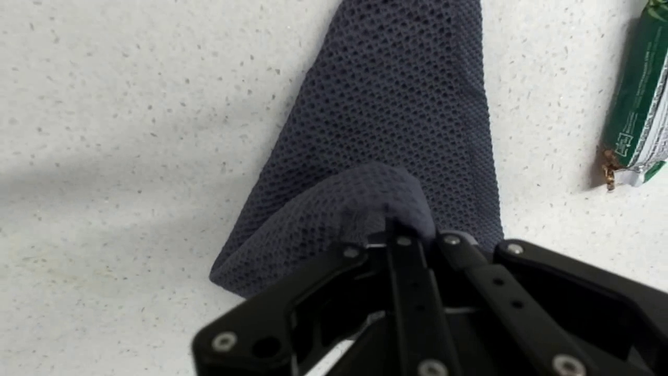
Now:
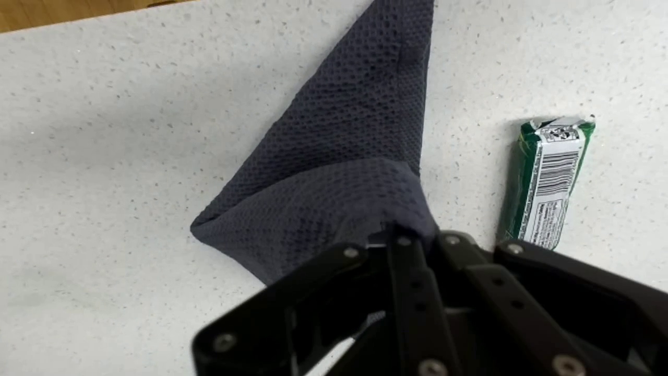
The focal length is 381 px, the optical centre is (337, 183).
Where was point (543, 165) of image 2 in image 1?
out of view
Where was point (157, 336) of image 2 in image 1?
[167, 319]
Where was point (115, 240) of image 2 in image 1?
[119, 172]
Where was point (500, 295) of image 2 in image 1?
on the gripper
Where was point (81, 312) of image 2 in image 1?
[60, 289]
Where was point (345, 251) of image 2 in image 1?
on the gripper
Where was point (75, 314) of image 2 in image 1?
[50, 294]
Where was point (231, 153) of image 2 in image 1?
[294, 33]
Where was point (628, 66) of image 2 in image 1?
out of view
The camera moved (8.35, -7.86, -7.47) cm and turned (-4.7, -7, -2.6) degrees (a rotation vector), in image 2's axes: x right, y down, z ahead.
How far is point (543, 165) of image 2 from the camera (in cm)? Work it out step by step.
In image 1: out of view, so can't triangulate
Estimated depth ≈ 25.4 cm
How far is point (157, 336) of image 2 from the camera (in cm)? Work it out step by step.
In image 1: (167, 319)
Lens distortion: small
Corrected for the turn = (167, 319) rotated by (4.7, 7, 2.6) degrees = (219, 273)
Shift in y = 273 − 336 = -63 px
Pixels from centre = 273 − 183 = 90 px
Depth = (focal length × move down − pixels from centre × move ahead) / shift = (381 × (-7.86) − 90 × (-7.47)) / (-63) = (-2994.66 − (-672.3)) / (-63) = -2322.36 / (-63) = 36.9 cm
